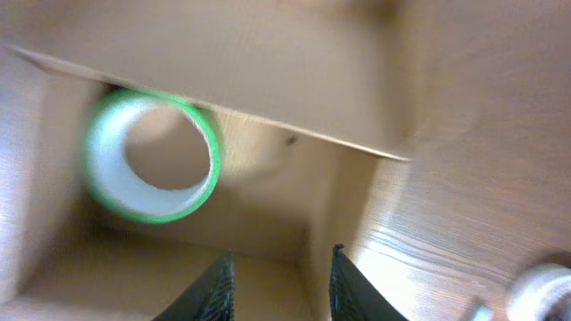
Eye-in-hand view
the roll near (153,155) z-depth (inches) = 9.2
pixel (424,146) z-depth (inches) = 10.3
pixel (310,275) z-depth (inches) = 9.8
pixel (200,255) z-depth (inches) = 10.1
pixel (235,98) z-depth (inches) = 5.7
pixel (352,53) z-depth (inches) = 7.5
